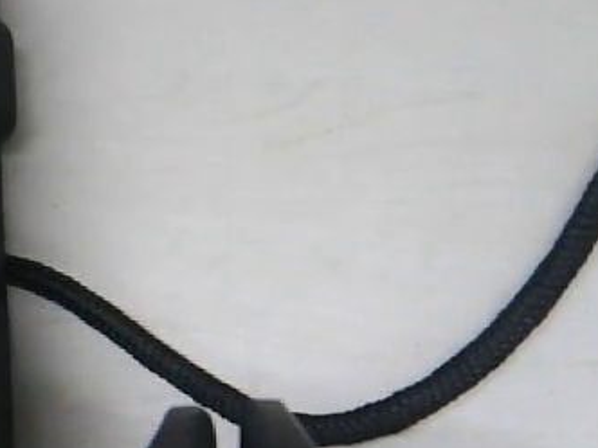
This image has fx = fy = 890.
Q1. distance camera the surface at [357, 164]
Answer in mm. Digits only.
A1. 207

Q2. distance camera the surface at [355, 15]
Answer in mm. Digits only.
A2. 218

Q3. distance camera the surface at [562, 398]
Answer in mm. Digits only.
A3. 187

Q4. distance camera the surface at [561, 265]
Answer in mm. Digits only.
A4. 192

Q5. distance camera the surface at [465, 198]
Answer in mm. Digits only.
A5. 202

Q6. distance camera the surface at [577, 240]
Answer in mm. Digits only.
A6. 193

